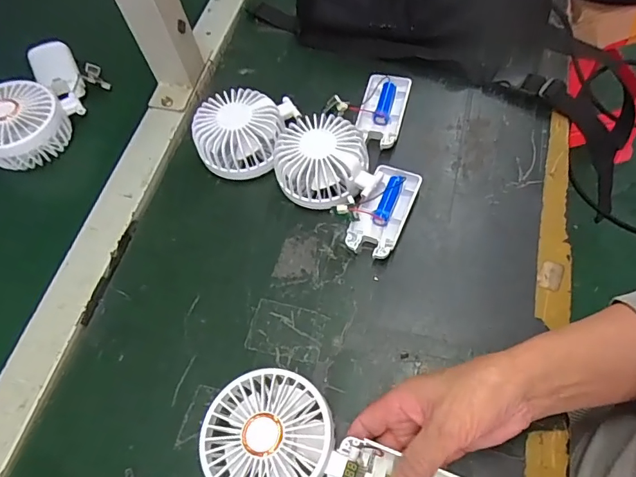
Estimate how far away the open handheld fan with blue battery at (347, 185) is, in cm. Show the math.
Opposite edges: (281, 133), (403, 228)
True size ≈ 14.4 cm
Size in pixels = √((403 - 281)² + (228 - 133)²) = 155 px
Focal length ≈ 450 px
Distance = focal length × true size / size in pixels = 450 × 14.4 / 155 = 41.8 cm
